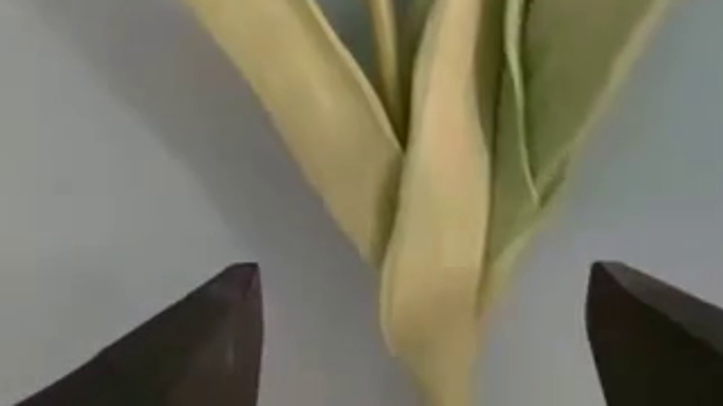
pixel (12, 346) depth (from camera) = 7.1 in
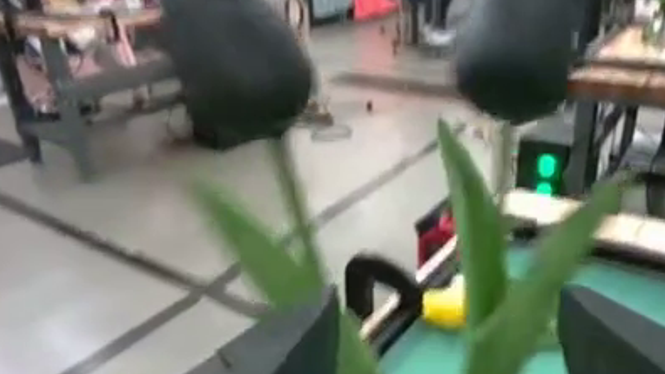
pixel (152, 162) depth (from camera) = 131.4 in
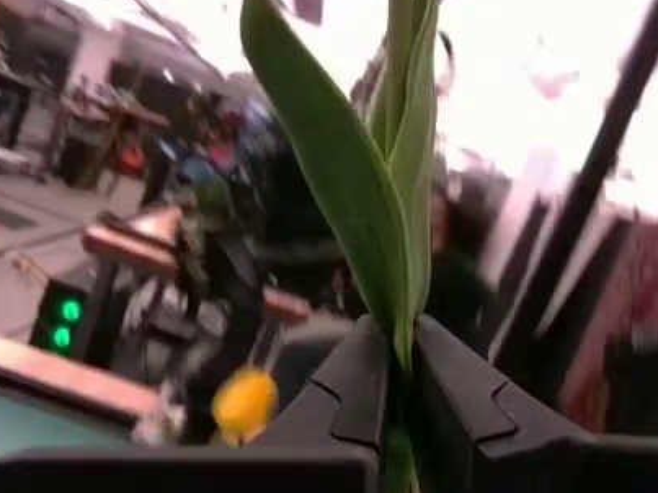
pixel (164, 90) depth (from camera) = 205.2 in
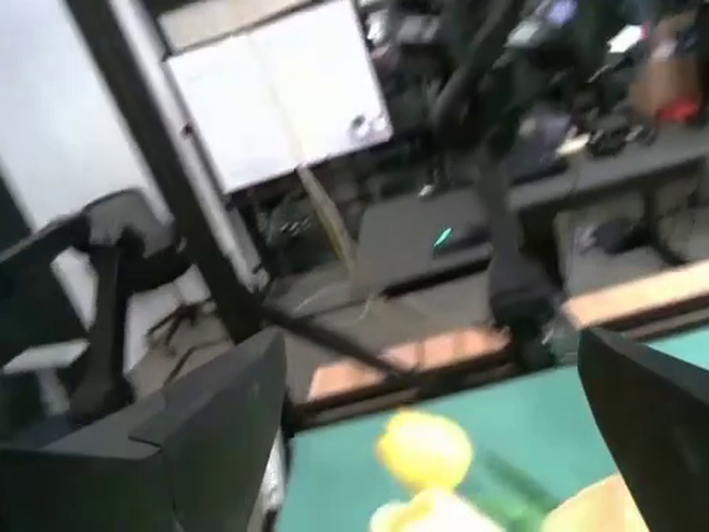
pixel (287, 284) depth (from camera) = 143.1 in
